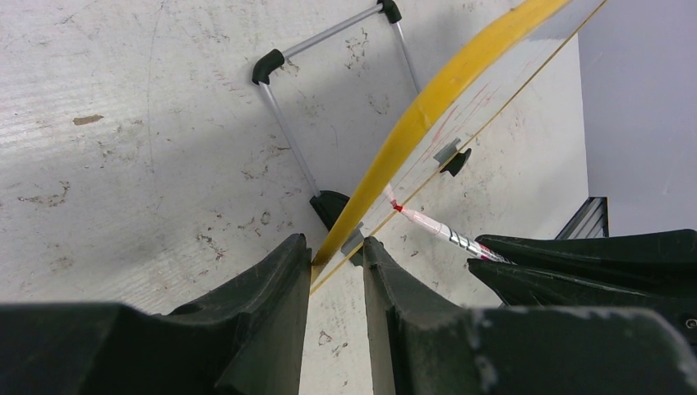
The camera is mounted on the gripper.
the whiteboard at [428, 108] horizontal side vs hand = right
